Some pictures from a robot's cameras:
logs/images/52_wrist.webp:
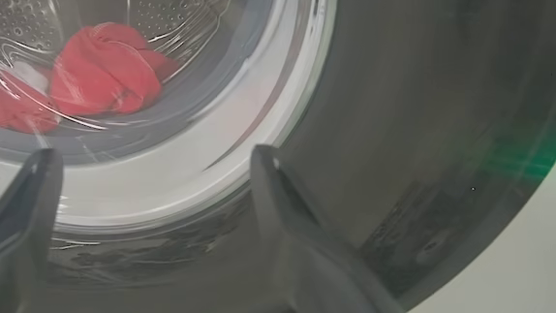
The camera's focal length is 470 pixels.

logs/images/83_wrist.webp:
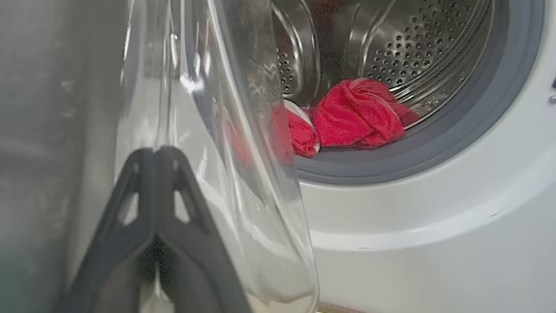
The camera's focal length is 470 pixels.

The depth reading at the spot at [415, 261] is five hundred ninety-three millimetres.
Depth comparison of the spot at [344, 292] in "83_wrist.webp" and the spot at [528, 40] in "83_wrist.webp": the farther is the spot at [344, 292] in "83_wrist.webp".
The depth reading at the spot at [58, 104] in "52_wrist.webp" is three hundred seventy-eight millimetres.
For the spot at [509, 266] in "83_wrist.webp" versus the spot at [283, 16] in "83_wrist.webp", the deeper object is the spot at [283, 16] in "83_wrist.webp".
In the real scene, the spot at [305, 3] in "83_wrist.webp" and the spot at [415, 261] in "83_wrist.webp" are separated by four hundred fifty-two millimetres, point to point.
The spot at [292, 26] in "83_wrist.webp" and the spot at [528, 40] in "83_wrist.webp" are four hundred twenty-nine millimetres apart.
